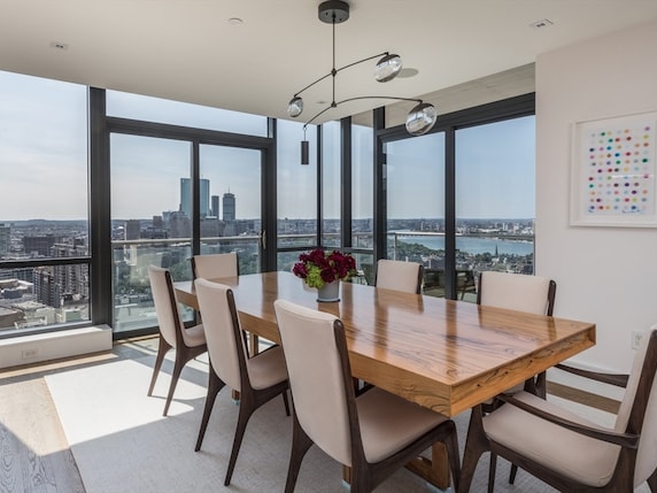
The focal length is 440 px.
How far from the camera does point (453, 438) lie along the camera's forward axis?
179 cm

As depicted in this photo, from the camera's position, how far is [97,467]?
232 centimetres

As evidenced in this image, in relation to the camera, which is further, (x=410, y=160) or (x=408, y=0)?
(x=410, y=160)

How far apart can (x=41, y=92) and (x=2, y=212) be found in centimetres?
118

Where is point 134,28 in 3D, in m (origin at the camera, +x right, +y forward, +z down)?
(-1.26, 2.92, -1.43)

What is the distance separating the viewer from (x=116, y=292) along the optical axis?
15.5 ft

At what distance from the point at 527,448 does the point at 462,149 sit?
323cm

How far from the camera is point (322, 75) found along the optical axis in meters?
3.87

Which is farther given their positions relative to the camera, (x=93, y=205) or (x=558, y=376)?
(x=93, y=205)

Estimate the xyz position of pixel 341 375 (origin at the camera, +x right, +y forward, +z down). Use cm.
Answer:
(4, 147, 43)

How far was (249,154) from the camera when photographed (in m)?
5.60

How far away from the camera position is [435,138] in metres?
4.54

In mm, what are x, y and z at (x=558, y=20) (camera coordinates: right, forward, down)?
(1480, 2796, -1453)

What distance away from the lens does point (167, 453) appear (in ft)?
8.03

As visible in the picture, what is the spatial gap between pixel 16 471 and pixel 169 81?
3115 millimetres

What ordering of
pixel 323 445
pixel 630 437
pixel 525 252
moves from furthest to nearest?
pixel 525 252 → pixel 323 445 → pixel 630 437

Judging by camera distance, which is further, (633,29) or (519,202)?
(519,202)

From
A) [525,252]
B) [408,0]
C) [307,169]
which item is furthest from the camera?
[307,169]

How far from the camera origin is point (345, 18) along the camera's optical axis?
2.73 meters

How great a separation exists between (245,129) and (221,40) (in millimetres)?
2369

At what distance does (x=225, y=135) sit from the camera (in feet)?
17.3

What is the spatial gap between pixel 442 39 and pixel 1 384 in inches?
166

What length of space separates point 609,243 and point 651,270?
0.32 meters
